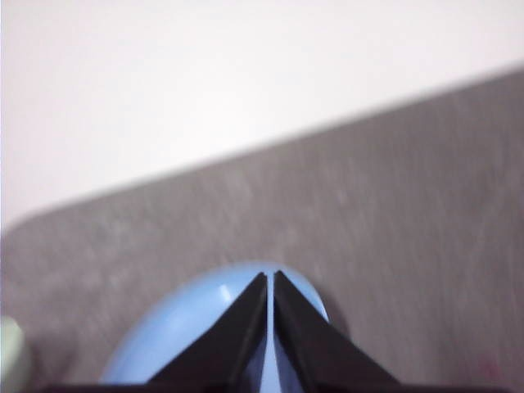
1. How far ahead of the fingertips is the plate at (189, 327), measured along the gripper's pointing direction?
194 millimeters
2. How far ahead of the fingertips is the bowl at (9, 348), measured along the gripper's pointing direction?
178 millimeters
3. how far left-right is the plate at (189, 327) relative to the hand
80 millimeters left
